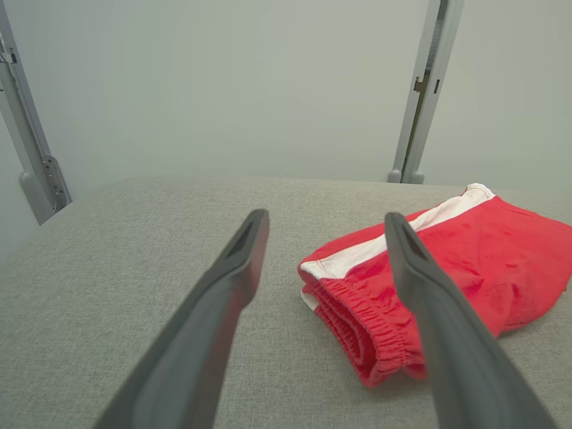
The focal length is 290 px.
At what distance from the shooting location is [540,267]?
0.245 m

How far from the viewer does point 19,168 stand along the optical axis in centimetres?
71.7

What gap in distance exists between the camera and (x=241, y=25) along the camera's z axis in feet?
2.175

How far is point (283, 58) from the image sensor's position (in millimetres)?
696

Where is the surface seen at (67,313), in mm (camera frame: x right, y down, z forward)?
(-178, 81, 254)

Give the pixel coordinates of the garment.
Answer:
(461, 261)

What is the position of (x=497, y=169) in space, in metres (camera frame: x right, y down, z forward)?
(0.651, -0.139, 0.820)

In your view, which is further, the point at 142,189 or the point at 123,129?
the point at 123,129

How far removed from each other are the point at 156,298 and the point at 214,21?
65.2cm

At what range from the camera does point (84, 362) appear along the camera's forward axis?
0.218 metres

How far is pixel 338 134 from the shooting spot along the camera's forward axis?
2.592ft

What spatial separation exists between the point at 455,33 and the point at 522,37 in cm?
17.6

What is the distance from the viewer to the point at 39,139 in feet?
2.697

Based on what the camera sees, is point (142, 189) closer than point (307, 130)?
Yes

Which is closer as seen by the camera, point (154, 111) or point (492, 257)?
point (492, 257)

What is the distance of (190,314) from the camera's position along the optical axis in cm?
6.7

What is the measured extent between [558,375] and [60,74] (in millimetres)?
1043

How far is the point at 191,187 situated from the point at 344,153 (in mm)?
508
